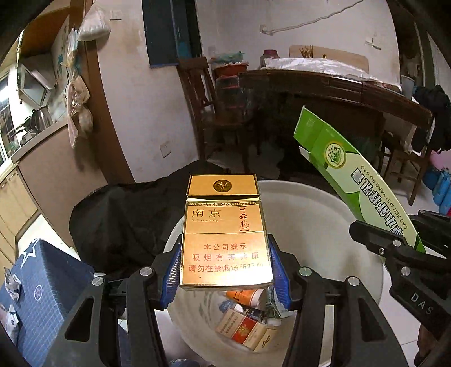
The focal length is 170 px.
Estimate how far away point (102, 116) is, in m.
0.64
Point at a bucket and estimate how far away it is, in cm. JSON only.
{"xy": [309, 222], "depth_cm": 24.8}
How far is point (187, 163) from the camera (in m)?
1.36
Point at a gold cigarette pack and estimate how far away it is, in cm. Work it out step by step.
Pixel: (224, 247)
Endpoints: (183, 232), (266, 232)
Size in pixels = 266 - 183 = 83 px
Physical size ~ 5.4 cm
Depth = focal length * physical size / size in pixels = 170 * 5.4 / 83 = 11.1 cm
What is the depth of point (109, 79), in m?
0.59
